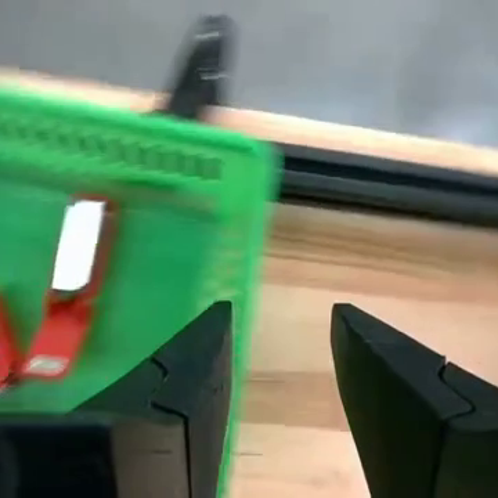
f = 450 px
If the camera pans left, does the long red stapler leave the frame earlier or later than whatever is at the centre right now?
Later
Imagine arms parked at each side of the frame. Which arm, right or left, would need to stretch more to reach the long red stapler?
Right
